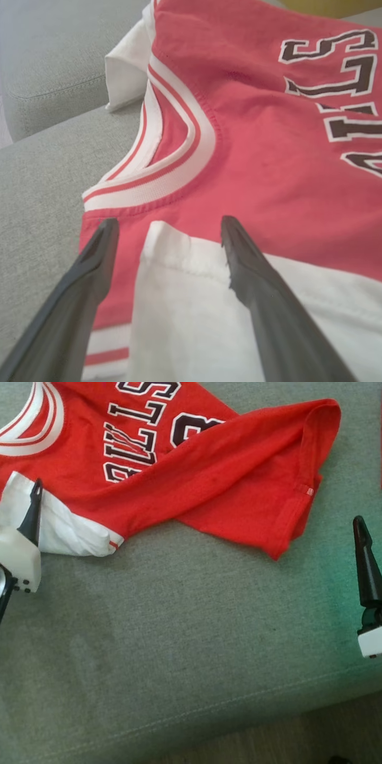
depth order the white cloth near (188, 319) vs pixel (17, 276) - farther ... Pixel (17, 276).
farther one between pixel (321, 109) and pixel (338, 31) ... Pixel (338, 31).
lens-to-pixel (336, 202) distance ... 10.8 centimetres.
